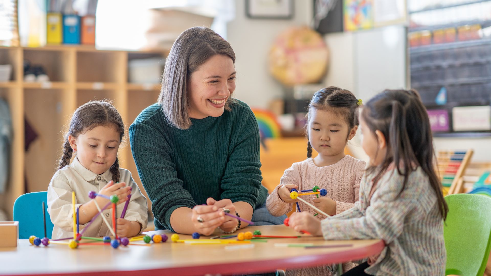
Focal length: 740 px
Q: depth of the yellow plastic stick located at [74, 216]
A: 2.12 meters
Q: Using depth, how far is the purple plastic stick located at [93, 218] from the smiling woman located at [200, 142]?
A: 0.52 meters
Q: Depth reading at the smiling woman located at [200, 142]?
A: 2.50 meters
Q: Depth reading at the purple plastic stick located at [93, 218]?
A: 2.11 meters
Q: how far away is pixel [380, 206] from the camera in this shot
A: 1.98 meters
